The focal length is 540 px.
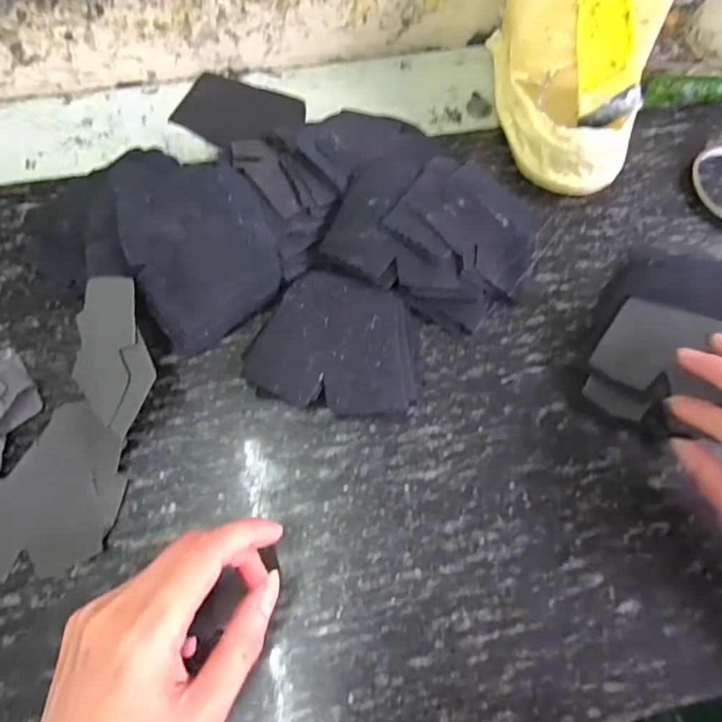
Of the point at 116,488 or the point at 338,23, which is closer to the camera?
the point at 116,488

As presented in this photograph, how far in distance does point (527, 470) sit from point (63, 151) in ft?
1.426

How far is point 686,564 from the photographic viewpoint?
329mm

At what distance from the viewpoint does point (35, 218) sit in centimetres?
39.4

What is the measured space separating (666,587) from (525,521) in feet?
0.278

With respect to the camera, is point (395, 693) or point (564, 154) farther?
point (564, 154)

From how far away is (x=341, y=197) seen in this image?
369mm

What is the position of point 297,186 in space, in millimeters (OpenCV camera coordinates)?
(-43, -124, 364)

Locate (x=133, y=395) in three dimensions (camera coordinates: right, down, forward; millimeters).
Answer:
(-130, 16, 326)

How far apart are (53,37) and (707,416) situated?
0.540 meters

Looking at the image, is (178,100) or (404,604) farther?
(178,100)

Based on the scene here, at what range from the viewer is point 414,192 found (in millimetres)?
355

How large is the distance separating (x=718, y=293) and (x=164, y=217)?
35.1cm

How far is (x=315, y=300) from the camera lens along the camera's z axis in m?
0.352

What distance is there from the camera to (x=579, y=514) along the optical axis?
13.29 inches

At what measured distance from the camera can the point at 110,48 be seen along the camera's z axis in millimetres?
435

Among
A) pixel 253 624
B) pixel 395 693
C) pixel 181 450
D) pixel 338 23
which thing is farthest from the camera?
pixel 338 23

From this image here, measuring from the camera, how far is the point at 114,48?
17.17 inches

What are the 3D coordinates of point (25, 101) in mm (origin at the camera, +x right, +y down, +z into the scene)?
(-290, -228, 455)

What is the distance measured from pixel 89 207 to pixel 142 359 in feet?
0.371

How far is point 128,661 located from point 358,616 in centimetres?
13.0

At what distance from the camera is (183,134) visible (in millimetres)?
444

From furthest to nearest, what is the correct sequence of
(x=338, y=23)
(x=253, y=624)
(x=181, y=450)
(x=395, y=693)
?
(x=338, y=23), (x=181, y=450), (x=395, y=693), (x=253, y=624)
